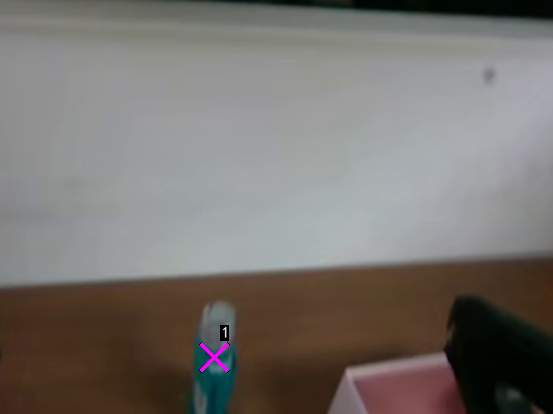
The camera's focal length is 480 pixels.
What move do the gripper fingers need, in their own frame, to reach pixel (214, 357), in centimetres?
1.2 left, 28.6 down and 23.8 forward

